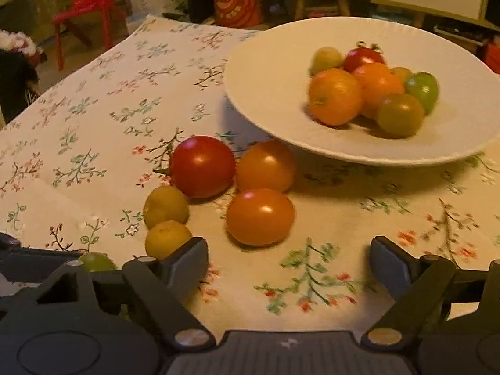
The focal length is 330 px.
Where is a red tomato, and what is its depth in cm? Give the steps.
Location: (201, 165)
Opposite edges: (169, 167), (235, 167)
Size in pixels = 235 - 169 = 66 px
Physical size ≈ 3.9 cm
Distance from the camera = focal length × physical size / size in pixels = 330 × 3.9 / 66 = 19.5 cm
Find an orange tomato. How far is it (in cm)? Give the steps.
Location: (335, 100)
Opposite edges: (335, 68), (335, 126)
Size in pixels = 126 - 68 = 58 px
Physical size ≈ 3.7 cm
Distance from the camera = focal length × physical size / size in pixels = 330 × 3.7 / 58 = 21.1 cm
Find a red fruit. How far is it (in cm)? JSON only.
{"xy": [361, 54], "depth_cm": 24.3}
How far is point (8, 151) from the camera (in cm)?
25.0
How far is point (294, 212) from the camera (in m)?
0.16
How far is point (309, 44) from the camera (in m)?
0.28
